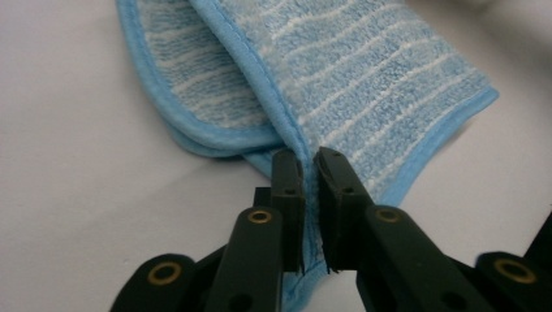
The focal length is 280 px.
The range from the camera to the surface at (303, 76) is 13.5 centimetres.
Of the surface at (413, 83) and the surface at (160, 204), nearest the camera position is the surface at (160, 204).
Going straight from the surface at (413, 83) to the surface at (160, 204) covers 15.1 centimetres.
